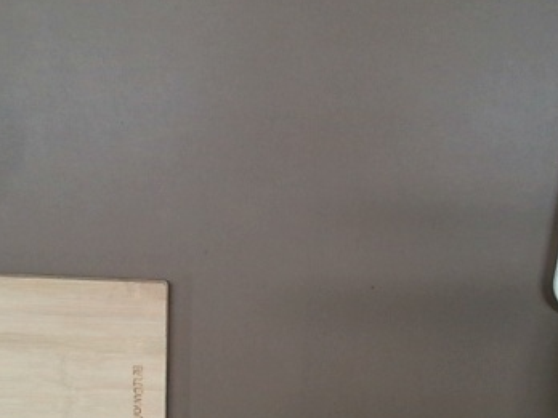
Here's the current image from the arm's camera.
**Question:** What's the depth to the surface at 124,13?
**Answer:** 0.579m

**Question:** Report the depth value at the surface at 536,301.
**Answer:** 0.625m

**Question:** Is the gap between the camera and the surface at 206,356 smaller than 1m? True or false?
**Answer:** true

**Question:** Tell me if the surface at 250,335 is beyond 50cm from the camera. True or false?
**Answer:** true

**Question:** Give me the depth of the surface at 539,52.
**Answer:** 0.603m

